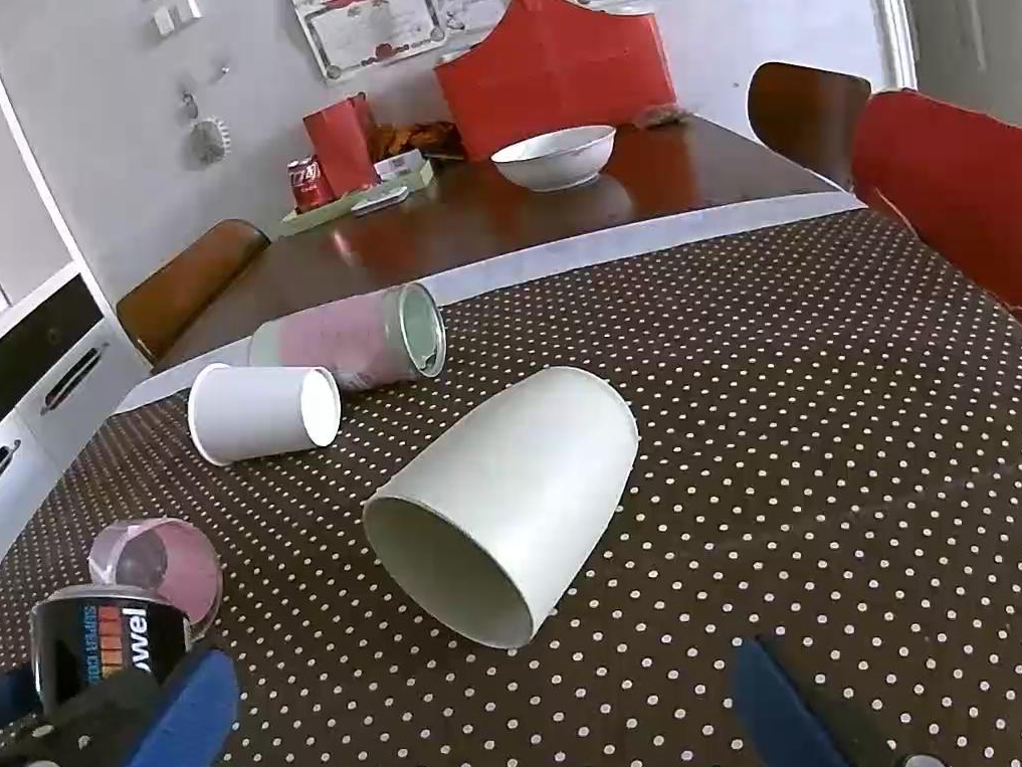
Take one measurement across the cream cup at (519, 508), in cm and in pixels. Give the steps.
True size ~ 12.1 cm
Edges: (413, 600), (631, 413)
Size in the image = sqrt((631 - 413)**2 + (600 - 413)**2) = 287 px
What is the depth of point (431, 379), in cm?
43.0
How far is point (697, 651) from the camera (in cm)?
21.1
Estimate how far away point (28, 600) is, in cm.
38.4
